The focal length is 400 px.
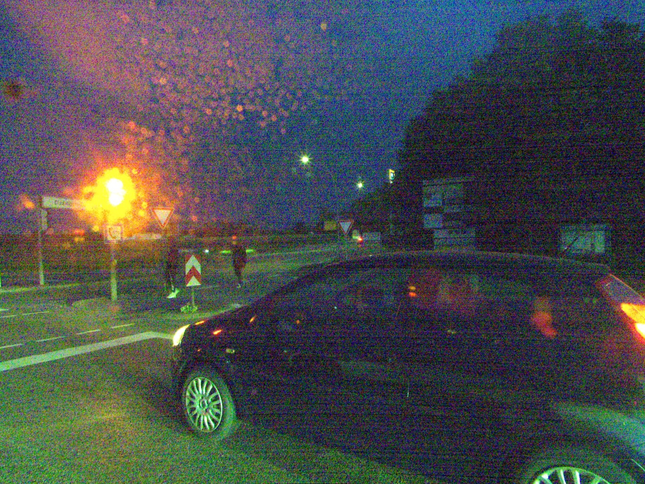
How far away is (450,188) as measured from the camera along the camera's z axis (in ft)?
82.2

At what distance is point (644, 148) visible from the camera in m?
19.3

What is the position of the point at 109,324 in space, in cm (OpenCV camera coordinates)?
(-445, 166, 815)

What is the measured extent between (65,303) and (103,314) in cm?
310

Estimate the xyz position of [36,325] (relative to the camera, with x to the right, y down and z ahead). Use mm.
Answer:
(-5961, 1673, 8081)

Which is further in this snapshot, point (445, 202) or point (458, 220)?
point (445, 202)

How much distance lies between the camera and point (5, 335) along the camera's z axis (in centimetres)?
705

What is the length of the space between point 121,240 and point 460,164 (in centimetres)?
2032

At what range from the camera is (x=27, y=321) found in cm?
856

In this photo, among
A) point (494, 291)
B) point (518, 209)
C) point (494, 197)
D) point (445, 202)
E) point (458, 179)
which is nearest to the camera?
point (494, 291)

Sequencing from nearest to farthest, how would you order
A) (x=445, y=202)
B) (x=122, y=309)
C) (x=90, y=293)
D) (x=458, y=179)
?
(x=122, y=309) < (x=90, y=293) < (x=458, y=179) < (x=445, y=202)

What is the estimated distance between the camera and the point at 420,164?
26811 millimetres

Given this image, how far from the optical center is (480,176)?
951 inches

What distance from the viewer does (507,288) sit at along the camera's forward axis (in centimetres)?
223

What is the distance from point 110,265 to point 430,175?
84.5ft

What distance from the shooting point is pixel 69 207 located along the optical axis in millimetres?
17832

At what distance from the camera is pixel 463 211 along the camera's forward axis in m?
24.7

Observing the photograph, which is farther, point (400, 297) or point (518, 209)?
point (518, 209)

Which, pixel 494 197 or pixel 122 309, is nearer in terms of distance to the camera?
pixel 122 309

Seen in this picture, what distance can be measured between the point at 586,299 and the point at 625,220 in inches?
939

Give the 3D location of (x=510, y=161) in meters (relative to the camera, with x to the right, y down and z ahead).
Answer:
(10.53, -4.32, 22.56)

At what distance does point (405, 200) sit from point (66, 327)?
22615 millimetres

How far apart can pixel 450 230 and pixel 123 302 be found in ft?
64.1
